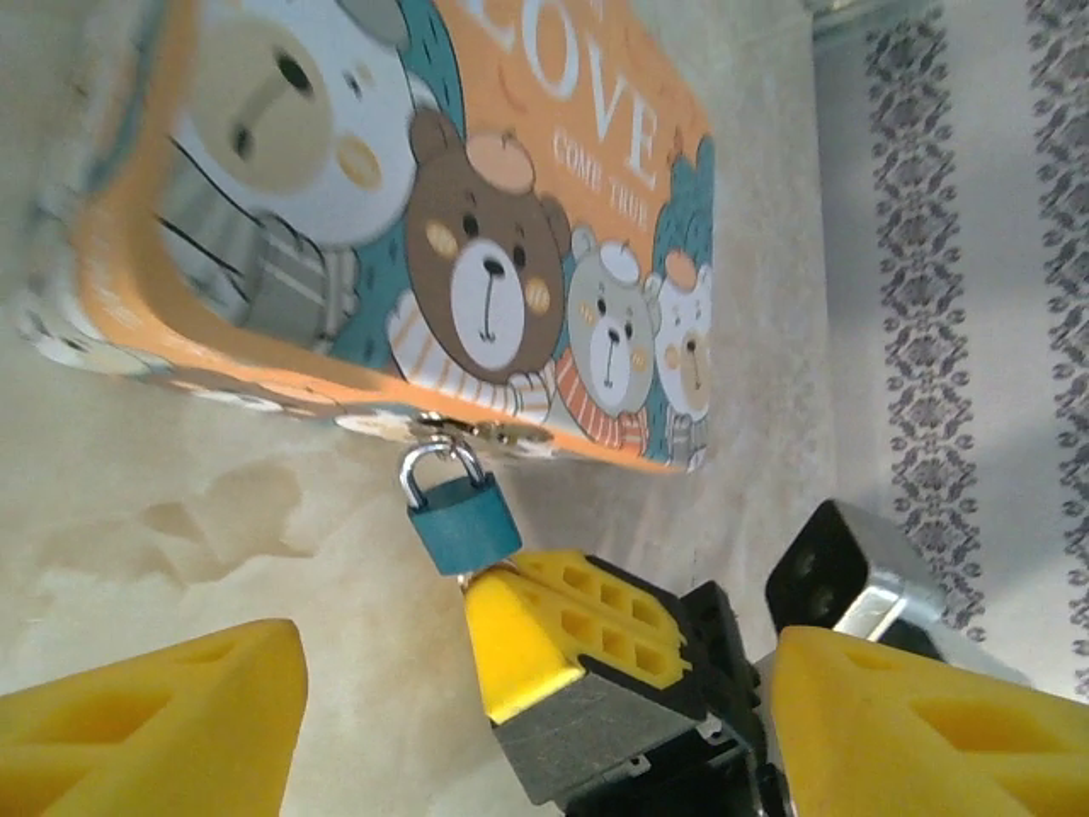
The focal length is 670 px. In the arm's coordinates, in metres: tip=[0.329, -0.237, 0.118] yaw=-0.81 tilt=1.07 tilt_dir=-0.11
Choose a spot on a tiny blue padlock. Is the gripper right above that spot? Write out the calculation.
Tiny blue padlock: pixel (463, 519)
Where the gripper would land: (174, 598)
Gap right in the image ≈ 0.053 m
Gap up in the image ≈ 0.018 m
Image right, in the arm's axes = (cos(yaw), sin(yaw)) = (cos(-0.81), sin(-0.81)) = (0.689, -0.724)
Image up, in the arm's axes = (-sin(yaw), cos(yaw)) = (0.724, 0.689)
Move = gap right × image right + gap up × image up = 0.053 × (0.689, -0.724) + 0.018 × (0.724, 0.689) = (0.050, -0.026) m
New position = tip + move = (0.329, -0.237) + (0.050, -0.026) = (0.379, -0.263) m
Distance to move = √(0.050² + (-0.026)²) = 0.056 m
Lined up (within 0.02 m)? 0.056 ≥ 0.02, so no
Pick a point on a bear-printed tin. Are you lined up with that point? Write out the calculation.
Bear-printed tin: pixel (395, 220)
Where the gripper would land: (174, 598)
Gap right in the image ≈ -0.004 m
Gap up in the image ≈ 0.071 m
Image right, in the arm's axes = (cos(yaw), sin(yaw)) = (cos(-0.81), sin(-0.81)) = (0.689, -0.724)
Image up, in the arm's axes = (-sin(yaw), cos(yaw)) = (0.724, 0.689)
Move = gap right × image right + gap up × image up = -0.004 × (0.689, -0.724) + 0.071 × (0.724, 0.689) = (0.049, 0.052) m
New position = tip + move = (0.329, -0.237) + (0.049, 0.052) = (0.378, -0.185) m
Distance to move = √(0.049² + 0.052²) = 0.071 m
Lined up (within 0.02 m)? 0.071 ≥ 0.02, so no
